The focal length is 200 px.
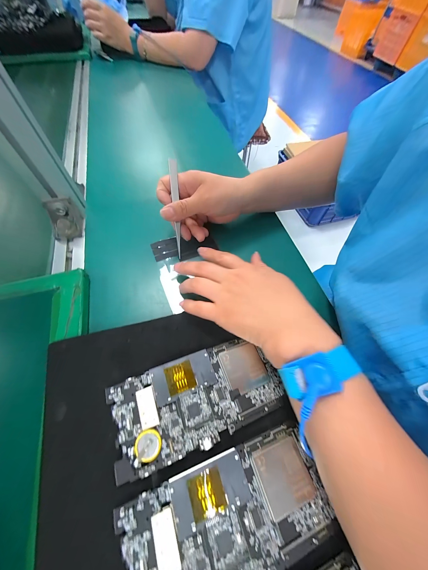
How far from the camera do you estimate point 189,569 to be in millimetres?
134

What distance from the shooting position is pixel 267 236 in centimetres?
32.2

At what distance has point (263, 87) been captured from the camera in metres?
0.841

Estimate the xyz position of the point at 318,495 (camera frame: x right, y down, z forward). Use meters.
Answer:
(0.083, 0.167, 0.161)

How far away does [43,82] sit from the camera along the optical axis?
62.3 centimetres

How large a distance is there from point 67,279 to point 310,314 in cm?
26.8

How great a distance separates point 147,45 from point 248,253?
0.779m

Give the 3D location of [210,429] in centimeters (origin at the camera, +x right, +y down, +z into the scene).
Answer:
(-0.3, 12.6, 17.6)

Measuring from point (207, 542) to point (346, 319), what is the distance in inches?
8.28

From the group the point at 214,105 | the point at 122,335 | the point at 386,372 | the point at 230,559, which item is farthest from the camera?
the point at 214,105

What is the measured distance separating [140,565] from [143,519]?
2.0 centimetres

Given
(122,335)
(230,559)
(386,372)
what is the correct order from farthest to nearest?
(122,335), (386,372), (230,559)

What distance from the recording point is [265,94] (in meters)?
0.880

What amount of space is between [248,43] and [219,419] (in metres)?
1.067

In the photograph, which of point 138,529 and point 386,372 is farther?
point 386,372

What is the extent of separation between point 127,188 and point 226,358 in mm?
869

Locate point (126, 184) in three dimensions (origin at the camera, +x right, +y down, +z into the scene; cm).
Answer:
(-35.6, -40.6, 82.4)

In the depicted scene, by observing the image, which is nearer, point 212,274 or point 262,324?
point 262,324

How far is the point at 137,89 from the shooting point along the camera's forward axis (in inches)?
24.24

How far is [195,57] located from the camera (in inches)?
29.04

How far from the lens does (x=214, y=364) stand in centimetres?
20.4

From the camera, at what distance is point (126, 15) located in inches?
25.52

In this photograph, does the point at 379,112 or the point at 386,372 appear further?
the point at 379,112
